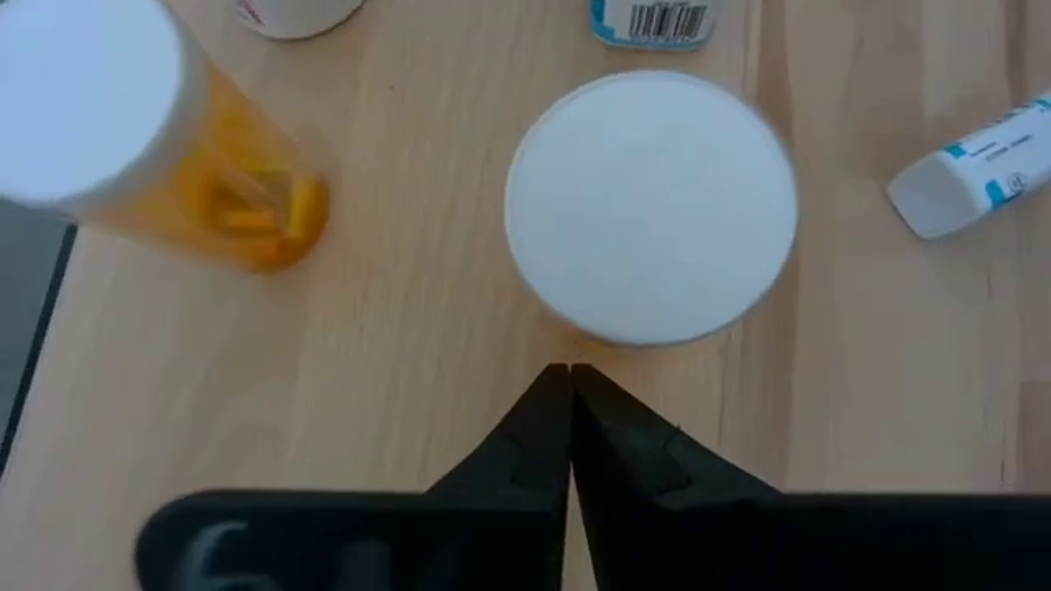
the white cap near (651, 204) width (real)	4.3cm
